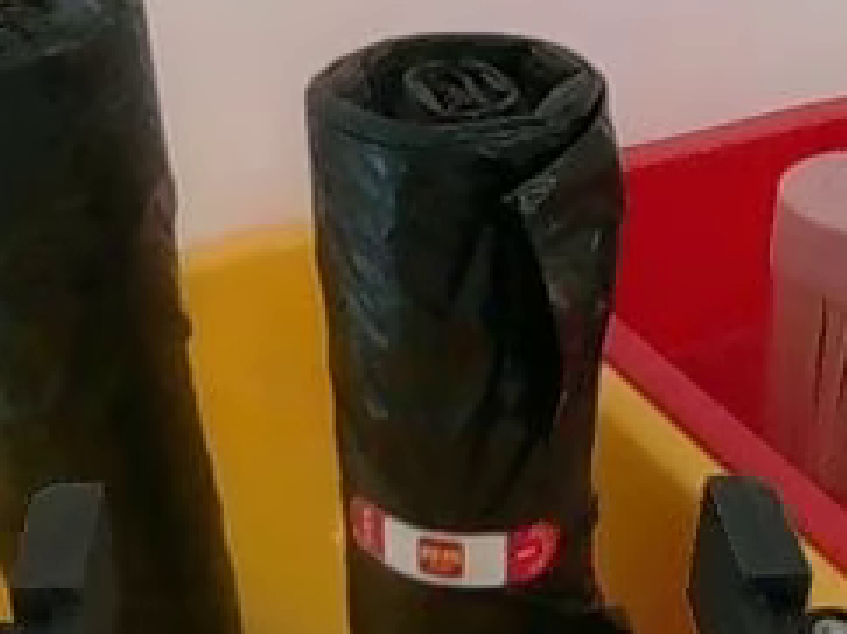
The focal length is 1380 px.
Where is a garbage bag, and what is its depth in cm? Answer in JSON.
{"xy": [463, 359], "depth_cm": 21.4}
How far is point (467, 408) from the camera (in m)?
0.219
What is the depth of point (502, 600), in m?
0.242
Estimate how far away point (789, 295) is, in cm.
38.5
